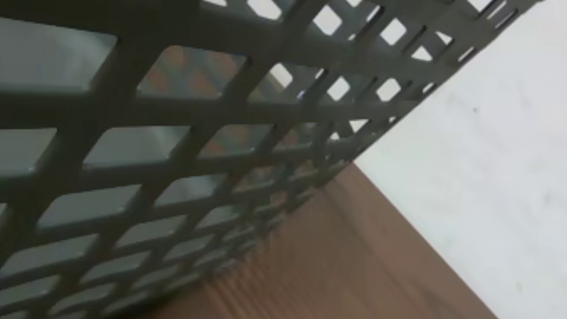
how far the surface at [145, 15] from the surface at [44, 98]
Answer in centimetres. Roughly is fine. 2 cm or so.
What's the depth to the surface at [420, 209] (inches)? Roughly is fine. Roughly 25 in from the viewpoint.
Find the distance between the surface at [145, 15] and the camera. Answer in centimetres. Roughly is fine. The depth is 9 cm.
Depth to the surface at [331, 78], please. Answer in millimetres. Estimated at 161 mm.
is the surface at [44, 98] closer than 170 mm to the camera Yes.
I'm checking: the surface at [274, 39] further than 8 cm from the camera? Yes.
